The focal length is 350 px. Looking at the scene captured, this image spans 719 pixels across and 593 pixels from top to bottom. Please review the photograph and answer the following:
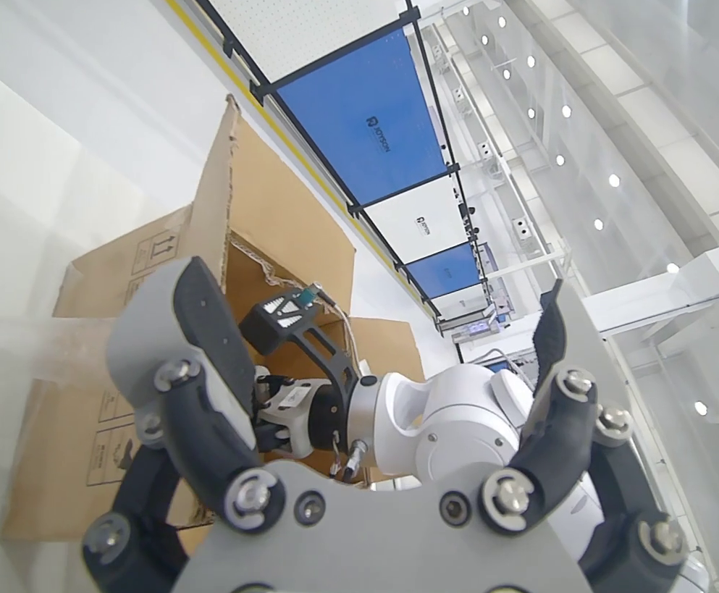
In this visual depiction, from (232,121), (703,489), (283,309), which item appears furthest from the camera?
(703,489)

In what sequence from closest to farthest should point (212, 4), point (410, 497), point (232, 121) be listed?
point (410, 497), point (232, 121), point (212, 4)

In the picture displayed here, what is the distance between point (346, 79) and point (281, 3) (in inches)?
22.81

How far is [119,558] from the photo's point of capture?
0.230 feet

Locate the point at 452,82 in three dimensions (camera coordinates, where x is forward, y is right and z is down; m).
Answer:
(6.950, 1.993, -4.642)

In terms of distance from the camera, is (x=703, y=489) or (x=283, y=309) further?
(x=703, y=489)

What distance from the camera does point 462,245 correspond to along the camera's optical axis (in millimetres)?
4123

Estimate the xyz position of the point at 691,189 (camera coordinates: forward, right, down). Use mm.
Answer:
(4201, 4595, -1459)

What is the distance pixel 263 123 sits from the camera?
7.180 ft

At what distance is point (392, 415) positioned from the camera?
278 millimetres

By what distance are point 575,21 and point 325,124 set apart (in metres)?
5.747

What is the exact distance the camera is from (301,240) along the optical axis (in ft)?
1.474

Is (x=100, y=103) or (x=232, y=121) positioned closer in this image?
(x=232, y=121)

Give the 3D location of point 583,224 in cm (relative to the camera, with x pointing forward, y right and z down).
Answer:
(624.9, 431.8, -136.3)

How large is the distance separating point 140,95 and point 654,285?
601.6 cm

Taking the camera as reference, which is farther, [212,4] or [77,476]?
[212,4]

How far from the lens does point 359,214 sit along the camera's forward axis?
3.417m

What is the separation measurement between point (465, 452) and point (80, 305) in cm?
33.8

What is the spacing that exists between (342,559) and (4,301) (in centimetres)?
38.0

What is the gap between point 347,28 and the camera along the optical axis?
189.3 cm

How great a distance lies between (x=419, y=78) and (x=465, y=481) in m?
2.670

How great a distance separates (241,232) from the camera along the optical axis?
0.353 m

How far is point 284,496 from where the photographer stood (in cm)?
6.5
